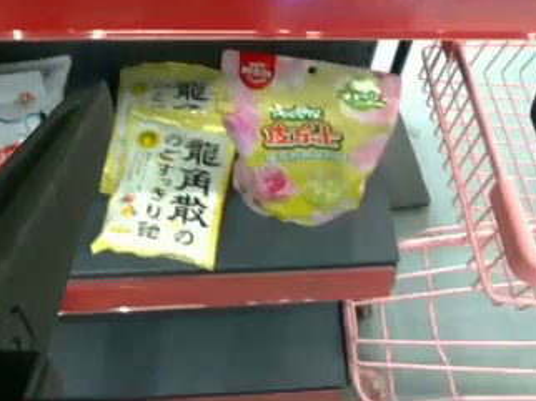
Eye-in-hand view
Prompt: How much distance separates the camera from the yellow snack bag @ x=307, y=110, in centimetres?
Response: 51.9cm

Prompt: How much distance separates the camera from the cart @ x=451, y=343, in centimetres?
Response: 97.3cm

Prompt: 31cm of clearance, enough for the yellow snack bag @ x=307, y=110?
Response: Yep

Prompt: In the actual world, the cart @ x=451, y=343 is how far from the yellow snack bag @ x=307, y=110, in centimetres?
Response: 67.1cm

